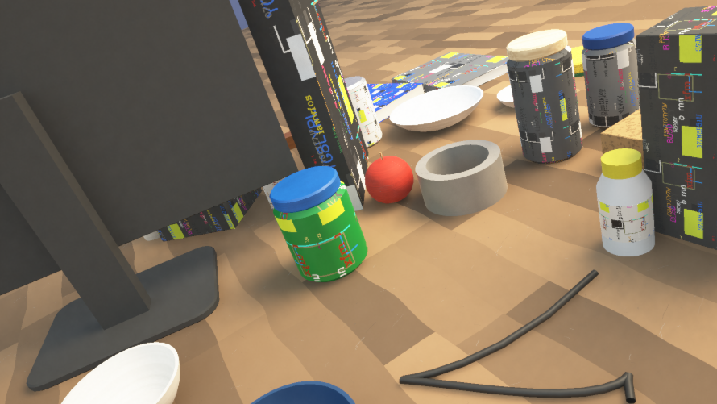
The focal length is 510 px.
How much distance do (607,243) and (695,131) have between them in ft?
0.39

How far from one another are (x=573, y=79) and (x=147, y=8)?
0.47 m

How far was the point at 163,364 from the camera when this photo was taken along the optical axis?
484 millimetres

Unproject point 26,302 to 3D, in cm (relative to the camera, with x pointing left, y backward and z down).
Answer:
(48.9, -75.3, 14.9)

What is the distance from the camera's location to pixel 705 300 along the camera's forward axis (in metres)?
0.38

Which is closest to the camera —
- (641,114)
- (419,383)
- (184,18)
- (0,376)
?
(419,383)

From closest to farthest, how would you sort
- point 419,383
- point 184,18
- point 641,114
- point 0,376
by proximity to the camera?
point 419,383 < point 641,114 < point 184,18 < point 0,376

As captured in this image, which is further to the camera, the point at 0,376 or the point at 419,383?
the point at 0,376

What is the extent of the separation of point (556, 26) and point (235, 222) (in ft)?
2.86

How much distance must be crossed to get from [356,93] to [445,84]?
240 millimetres

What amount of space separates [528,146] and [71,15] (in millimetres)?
519

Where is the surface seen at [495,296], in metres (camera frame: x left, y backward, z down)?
(-0.122, -0.453, 0.084)

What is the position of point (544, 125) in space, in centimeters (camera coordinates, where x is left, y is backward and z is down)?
(-21.8, -59.9, -9.0)

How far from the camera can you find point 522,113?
60.9 cm

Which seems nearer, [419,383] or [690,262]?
[419,383]

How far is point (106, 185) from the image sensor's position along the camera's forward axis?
0.56 m

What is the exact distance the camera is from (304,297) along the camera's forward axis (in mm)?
544

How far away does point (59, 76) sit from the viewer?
20.14 inches

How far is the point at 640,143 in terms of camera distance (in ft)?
1.73

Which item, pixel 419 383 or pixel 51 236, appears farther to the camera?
pixel 51 236

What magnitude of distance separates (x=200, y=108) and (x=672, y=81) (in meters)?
0.45

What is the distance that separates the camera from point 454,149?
64.3 centimetres

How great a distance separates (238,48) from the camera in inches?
21.62
